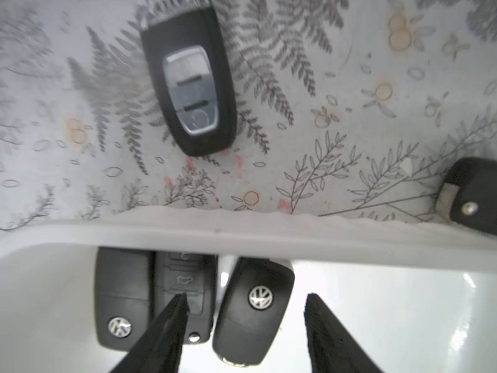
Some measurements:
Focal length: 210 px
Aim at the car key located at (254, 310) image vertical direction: down
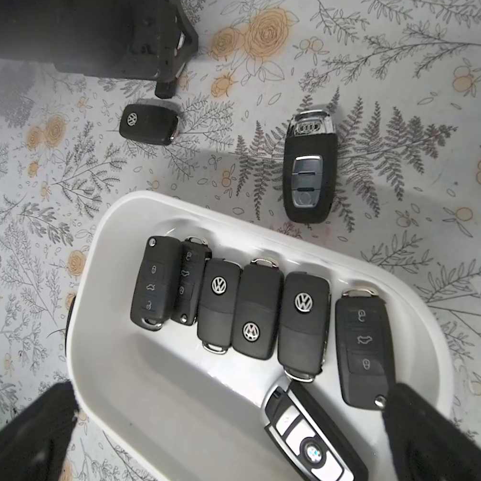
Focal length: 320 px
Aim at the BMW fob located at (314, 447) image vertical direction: down
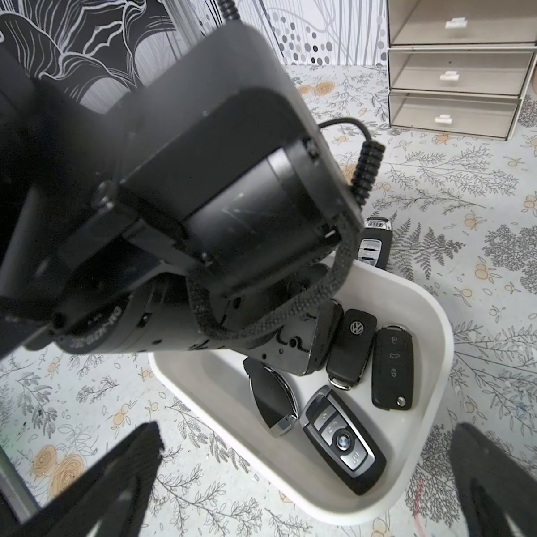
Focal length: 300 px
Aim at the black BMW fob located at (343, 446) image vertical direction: down
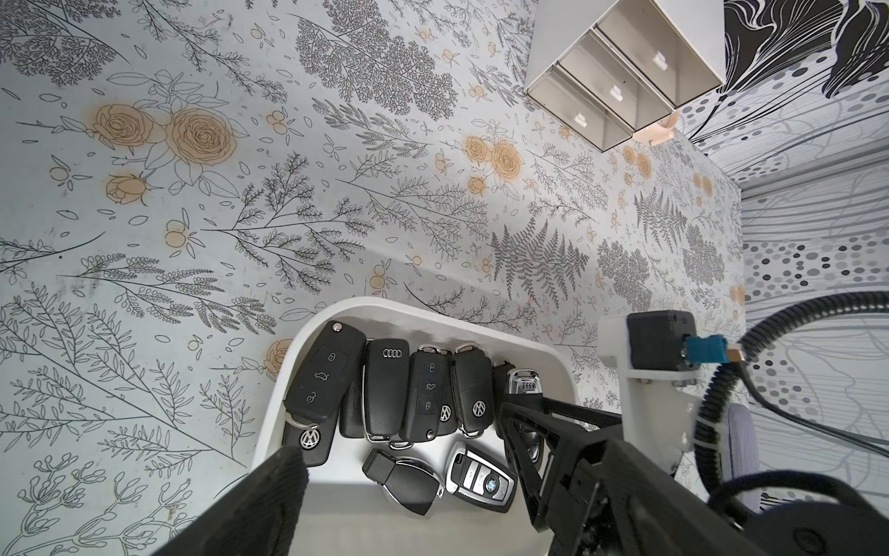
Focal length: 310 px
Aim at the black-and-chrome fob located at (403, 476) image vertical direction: down
